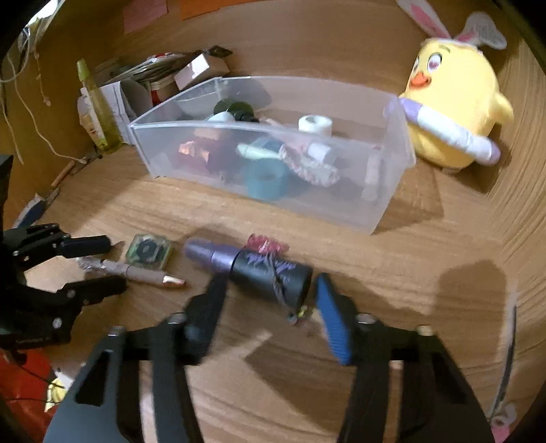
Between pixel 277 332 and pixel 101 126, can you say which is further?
pixel 101 126

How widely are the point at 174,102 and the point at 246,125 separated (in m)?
0.162

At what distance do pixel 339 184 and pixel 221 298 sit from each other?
0.099 m

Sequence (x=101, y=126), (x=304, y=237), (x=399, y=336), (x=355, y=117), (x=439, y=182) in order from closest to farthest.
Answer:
(x=399, y=336), (x=304, y=237), (x=439, y=182), (x=355, y=117), (x=101, y=126)

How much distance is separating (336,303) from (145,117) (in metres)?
0.251

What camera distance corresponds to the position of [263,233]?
16.4 cm

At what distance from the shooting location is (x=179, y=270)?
148 mm

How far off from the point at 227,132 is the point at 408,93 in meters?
0.225

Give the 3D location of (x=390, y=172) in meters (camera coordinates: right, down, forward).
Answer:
(0.069, -0.031, 0.104)

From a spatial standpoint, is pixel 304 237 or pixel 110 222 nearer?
pixel 304 237

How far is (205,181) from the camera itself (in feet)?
0.660

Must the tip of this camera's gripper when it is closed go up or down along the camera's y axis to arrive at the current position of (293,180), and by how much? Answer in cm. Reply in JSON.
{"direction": "up", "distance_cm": 7.0}

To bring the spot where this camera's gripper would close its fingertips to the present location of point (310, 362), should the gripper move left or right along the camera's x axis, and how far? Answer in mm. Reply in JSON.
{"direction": "right", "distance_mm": 22}

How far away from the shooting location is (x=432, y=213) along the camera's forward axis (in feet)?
0.523

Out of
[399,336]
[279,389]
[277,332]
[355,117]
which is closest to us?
[399,336]

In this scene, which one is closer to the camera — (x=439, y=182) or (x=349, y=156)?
(x=349, y=156)

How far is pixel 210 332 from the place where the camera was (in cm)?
7.5

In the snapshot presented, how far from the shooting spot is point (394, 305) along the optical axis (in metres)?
0.116

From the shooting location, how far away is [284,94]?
9.35 inches

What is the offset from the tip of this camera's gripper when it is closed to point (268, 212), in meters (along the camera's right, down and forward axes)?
(-0.002, -0.048, 0.048)

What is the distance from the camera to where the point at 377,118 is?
8.27 inches

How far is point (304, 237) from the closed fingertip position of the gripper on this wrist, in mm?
49

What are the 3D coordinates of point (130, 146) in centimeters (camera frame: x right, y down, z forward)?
(-26.9, -15.6, 32.1)

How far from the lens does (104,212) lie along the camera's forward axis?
8.04 inches

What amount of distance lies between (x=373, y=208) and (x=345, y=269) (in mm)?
47

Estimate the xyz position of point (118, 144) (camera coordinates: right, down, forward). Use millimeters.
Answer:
(-307, -167, 325)

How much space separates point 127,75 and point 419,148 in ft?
1.481
